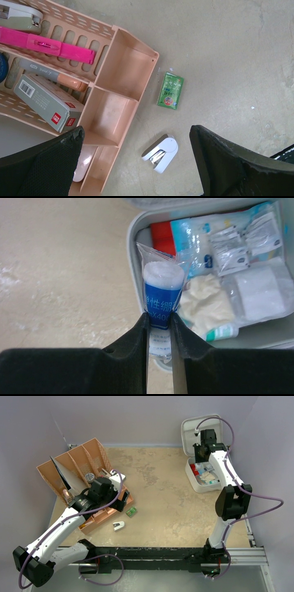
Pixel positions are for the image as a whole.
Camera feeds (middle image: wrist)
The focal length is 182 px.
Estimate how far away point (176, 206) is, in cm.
19.5
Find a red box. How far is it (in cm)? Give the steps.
Location: (162, 235)
Edge pixels: (152, 241), (172, 237)
Apparent size = √((172 - 152)² + (241 - 237)²) = 20 px
Real size ≈ 3.1 cm
Depth = focal length · real size / apparent size = 182 · 3.1 / 20 = 28.2 cm
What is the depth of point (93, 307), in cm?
30.9
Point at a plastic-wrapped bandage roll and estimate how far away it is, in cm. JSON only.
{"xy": [162, 285], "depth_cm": 12.4}
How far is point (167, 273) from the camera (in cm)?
12.6
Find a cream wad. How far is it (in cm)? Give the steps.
Location: (205, 300)
Edge pixels: (188, 281), (218, 326)
Apparent size = √((218 - 188)² + (326 - 281)²) = 54 px
Real size ≈ 8.3 cm
Depth = focal length · real size / apparent size = 182 · 8.3 / 54 = 28.0 cm
